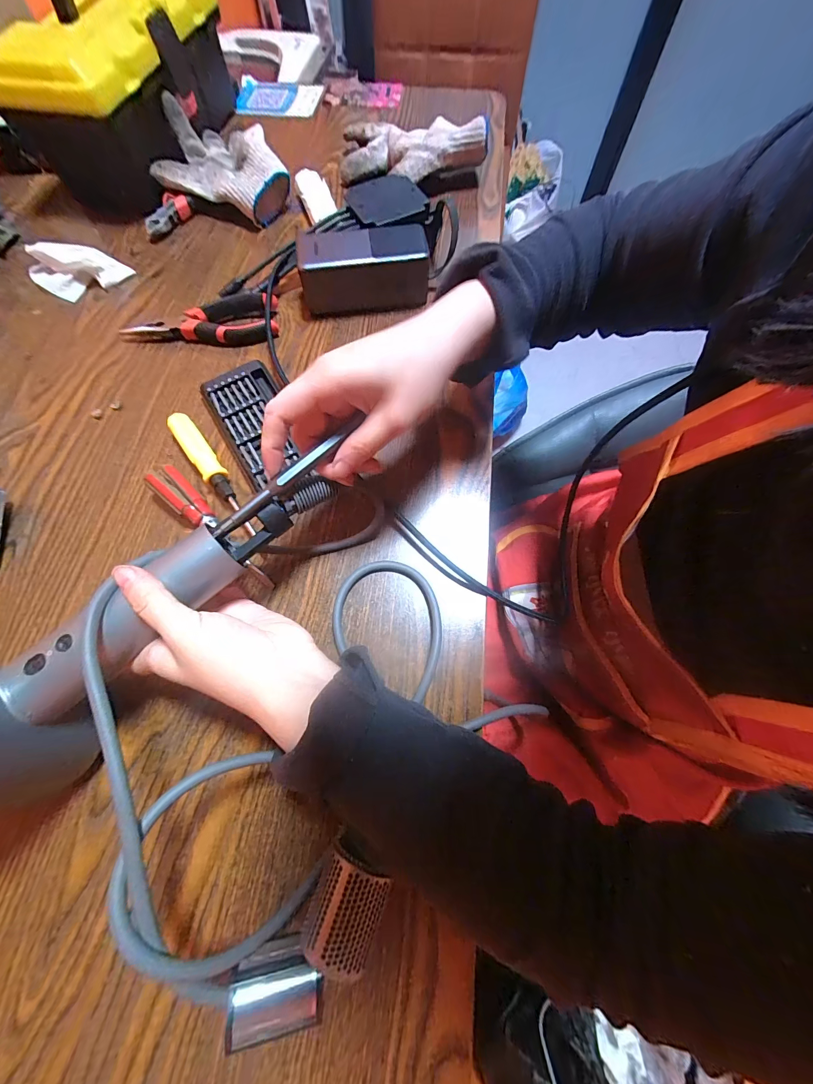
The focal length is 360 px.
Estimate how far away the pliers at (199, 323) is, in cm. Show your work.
Edges: (120, 335), (277, 308)
Physical size parallel to the image plane ≈ 16.8 cm
Size in the image = sqrt((277 - 120)^2 + (335 - 308)^2) = 159 px
Distance = focal length * physical size / size in the image = 360 * 16.8 / 159 = 38.0 cm
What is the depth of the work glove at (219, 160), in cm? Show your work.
Edges: (153, 162), (284, 210)
Physical size parallel to the image plane ≈ 16.8 cm
Size in the image = sqrt((284 - 153)^2 + (210 - 162)^2) = 140 px
Distance = focal length * physical size / size in the image = 360 * 16.8 / 140 = 43.2 cm
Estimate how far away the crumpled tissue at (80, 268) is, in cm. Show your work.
Edges: (28, 268), (132, 278)
Physical size parallel to the image plane ≈ 11.8 cm
Size in the image = sqrt((132 - 28)^2 + (278 - 268)^2) = 104 px
Distance = focal length * physical size / size in the image = 360 * 11.8 / 104 = 40.8 cm
